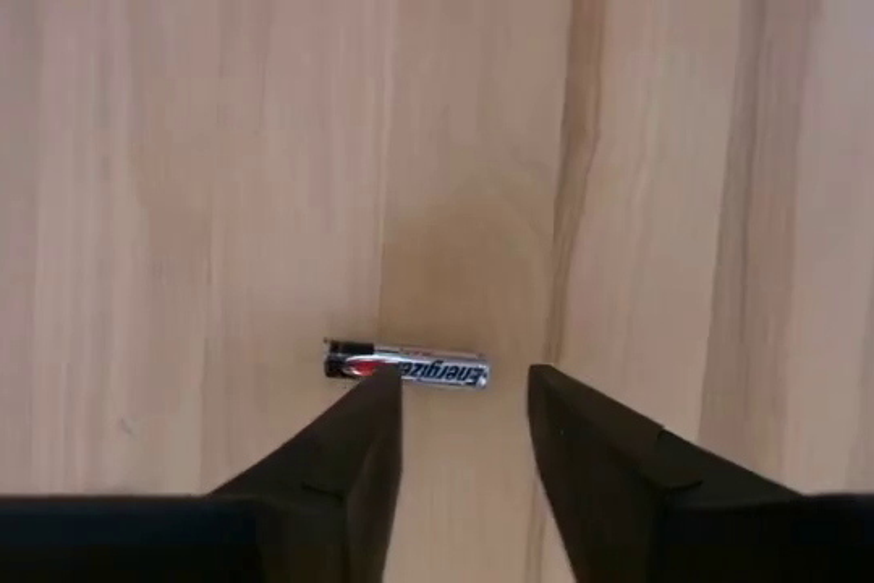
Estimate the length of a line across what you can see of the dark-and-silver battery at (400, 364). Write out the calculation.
Actual size: about 4.3 cm
Opposite edges: (326, 357), (489, 373)
Size in pixels = sqrt((489 - 326)^2 + (373 - 357)^2) = 164 px
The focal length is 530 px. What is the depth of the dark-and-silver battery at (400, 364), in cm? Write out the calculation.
Depth = focal length * actual size / size in pixels = 530 * 4.3 / 164 = 13.9 cm
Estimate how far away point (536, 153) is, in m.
0.140
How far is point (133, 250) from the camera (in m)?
0.138
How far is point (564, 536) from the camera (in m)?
0.088
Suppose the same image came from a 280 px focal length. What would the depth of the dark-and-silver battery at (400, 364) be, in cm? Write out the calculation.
Depth = focal length * actual size / size in pixels = 280 * 4.3 / 164 = 7.3 cm
